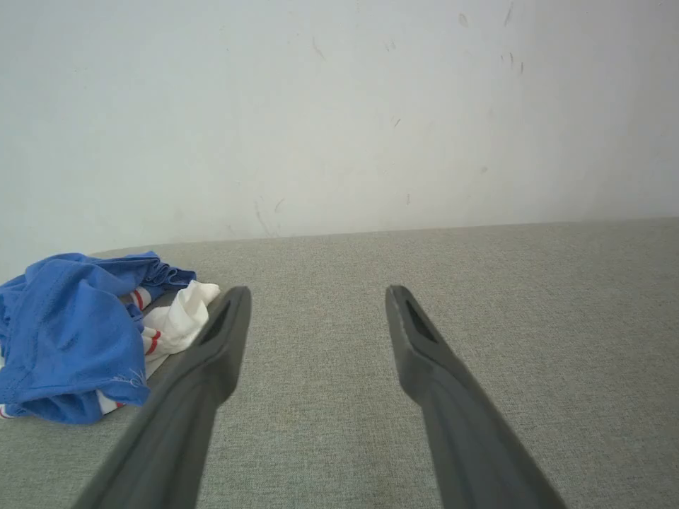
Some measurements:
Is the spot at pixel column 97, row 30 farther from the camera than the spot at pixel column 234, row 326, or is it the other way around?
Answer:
the spot at pixel column 97, row 30
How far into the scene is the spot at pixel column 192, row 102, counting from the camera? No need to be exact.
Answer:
about 0.51 metres
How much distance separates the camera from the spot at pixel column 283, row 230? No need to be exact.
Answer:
about 0.64 metres
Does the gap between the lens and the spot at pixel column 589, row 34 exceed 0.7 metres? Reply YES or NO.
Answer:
NO
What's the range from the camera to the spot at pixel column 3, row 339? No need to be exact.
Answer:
about 0.25 metres
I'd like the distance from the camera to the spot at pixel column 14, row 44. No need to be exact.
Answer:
about 0.45 metres
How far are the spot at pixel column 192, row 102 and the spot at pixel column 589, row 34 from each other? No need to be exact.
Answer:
about 0.59 metres
